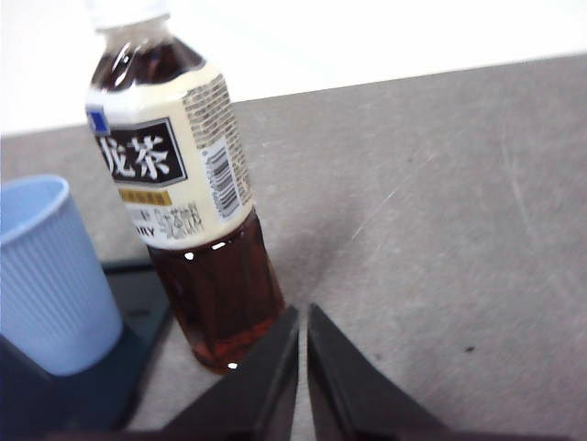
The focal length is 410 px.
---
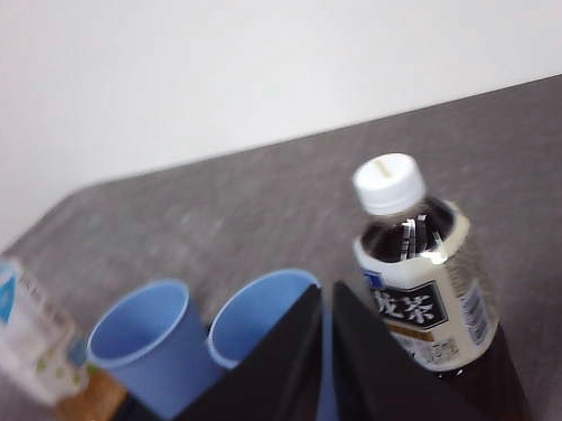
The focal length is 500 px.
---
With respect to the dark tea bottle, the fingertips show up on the left side of the frame.
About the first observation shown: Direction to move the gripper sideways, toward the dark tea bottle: left.
